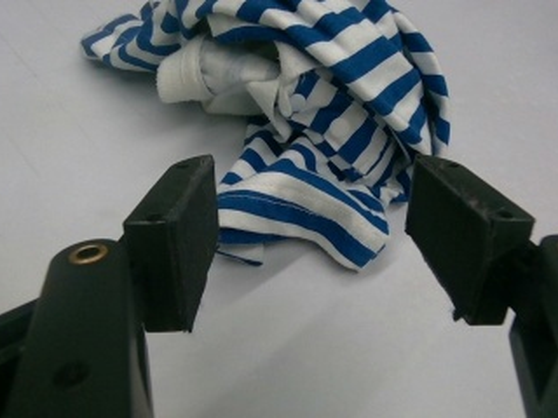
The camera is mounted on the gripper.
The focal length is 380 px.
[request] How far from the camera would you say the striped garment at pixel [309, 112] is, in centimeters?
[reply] 16.5
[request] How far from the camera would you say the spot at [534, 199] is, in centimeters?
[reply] 20.7
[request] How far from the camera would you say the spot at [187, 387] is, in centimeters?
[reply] 13.2
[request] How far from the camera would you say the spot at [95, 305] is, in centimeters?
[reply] 6.3
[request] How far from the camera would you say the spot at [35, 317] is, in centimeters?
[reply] 6.1
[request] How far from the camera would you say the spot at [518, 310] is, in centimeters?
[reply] 7.6
